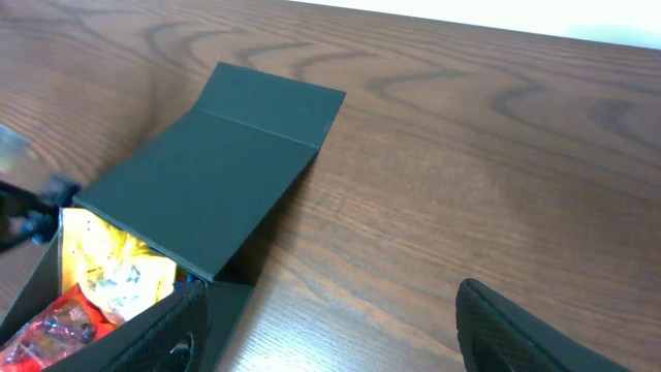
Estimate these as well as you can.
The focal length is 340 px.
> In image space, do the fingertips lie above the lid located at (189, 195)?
No.
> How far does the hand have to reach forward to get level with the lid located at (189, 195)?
239 millimeters.
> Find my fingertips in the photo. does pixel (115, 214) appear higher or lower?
Higher.
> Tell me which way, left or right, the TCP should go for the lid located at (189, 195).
Left.
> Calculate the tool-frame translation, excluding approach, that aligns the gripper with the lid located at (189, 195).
Left: 145 millimeters, down: 85 millimeters.
